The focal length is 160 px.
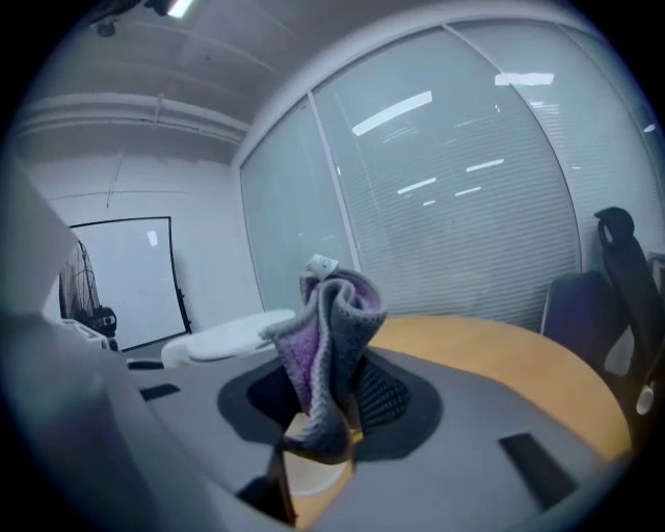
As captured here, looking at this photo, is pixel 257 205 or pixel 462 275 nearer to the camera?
pixel 462 275

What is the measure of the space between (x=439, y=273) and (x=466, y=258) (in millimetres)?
133

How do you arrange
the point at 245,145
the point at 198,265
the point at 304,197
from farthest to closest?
the point at 245,145, the point at 198,265, the point at 304,197

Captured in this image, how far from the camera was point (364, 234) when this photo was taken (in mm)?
792

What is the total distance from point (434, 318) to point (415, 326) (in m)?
0.106

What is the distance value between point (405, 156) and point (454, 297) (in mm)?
679

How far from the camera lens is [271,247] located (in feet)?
4.103

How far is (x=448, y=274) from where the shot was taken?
58.8 cm

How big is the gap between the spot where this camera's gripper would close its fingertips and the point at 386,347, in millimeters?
499

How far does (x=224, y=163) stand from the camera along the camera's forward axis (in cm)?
152.2

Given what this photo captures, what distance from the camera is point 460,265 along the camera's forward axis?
1.816ft

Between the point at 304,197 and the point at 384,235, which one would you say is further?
the point at 304,197

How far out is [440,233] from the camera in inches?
23.17

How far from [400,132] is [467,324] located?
894mm

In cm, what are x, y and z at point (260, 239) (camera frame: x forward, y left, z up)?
(133.8, 66.5, 23.6)

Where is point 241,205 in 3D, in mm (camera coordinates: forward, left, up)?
(1458, 969, 636)

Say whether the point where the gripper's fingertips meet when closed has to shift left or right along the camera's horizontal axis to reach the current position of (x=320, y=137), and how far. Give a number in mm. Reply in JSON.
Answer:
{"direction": "left", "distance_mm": 78}

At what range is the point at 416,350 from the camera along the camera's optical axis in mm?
428

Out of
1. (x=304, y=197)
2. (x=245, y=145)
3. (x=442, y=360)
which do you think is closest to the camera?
(x=442, y=360)

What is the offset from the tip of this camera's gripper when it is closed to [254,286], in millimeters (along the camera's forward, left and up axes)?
(1360, 789, -155)

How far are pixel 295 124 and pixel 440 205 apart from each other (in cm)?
117.9

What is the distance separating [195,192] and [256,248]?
950mm

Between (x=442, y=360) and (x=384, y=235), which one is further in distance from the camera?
(x=384, y=235)

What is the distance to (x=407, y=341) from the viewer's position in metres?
0.500

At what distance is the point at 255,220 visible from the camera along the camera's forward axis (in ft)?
4.458

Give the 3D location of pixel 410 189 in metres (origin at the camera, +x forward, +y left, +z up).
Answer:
(0.629, -0.350, 0.344)

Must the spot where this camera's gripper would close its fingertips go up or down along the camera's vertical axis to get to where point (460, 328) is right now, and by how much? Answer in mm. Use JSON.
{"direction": "down", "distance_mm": 174}
